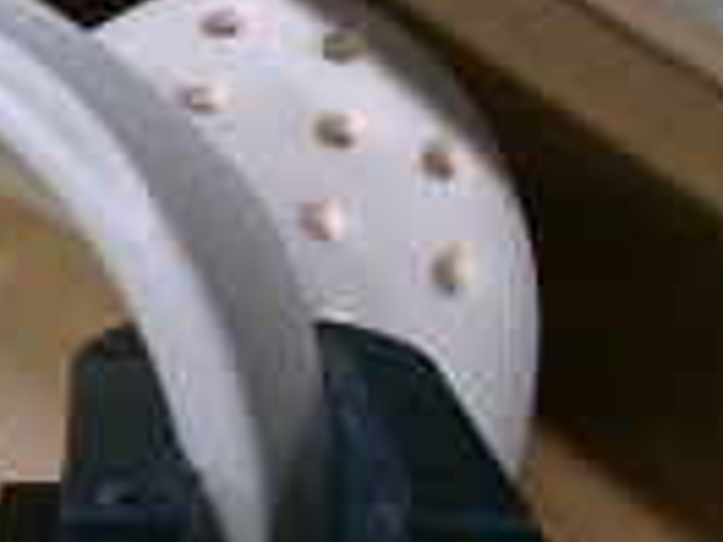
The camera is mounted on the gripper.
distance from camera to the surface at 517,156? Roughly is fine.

Around 32 centimeters.

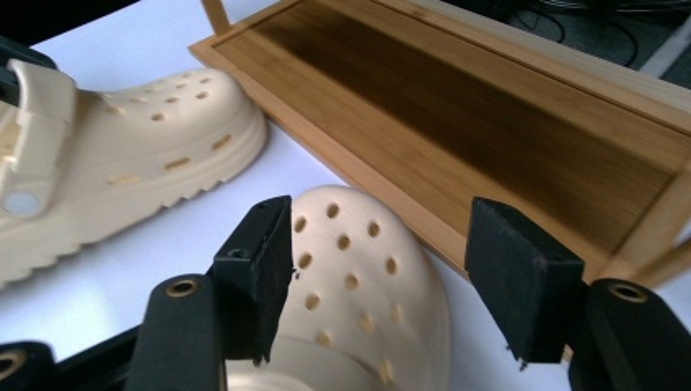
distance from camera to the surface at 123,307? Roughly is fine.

Around 24 centimeters.

